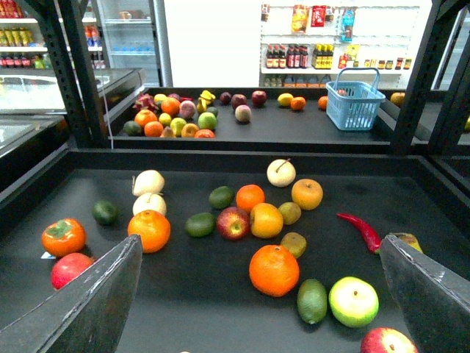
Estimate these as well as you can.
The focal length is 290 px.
greater camera distance (the red apple, the yellow fruit)	the yellow fruit
closest between the orange and the red chilli	the orange
the red apple aperture needed	0.076 meters
gripper opening for the orange	0.098 meters
